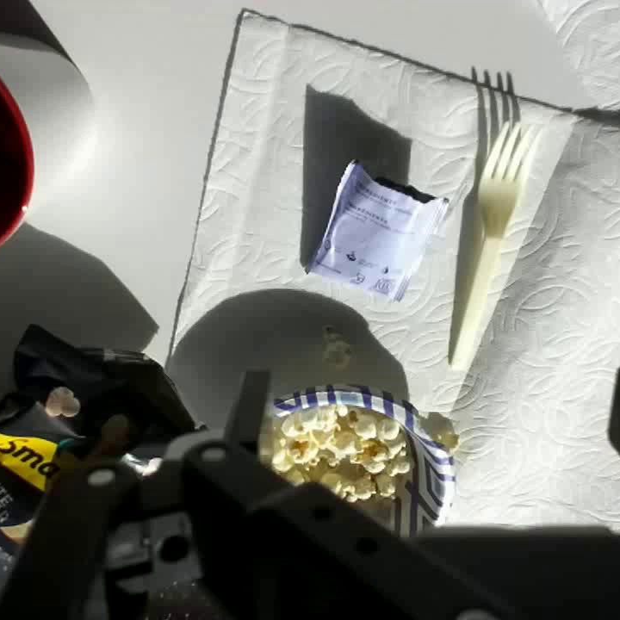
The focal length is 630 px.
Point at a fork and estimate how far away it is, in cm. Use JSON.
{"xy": [507, 164], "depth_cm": 36.0}
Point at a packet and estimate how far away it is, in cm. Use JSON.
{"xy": [385, 216], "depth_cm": 34.8}
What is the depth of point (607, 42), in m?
0.337
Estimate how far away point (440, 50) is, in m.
0.335
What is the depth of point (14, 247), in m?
0.373
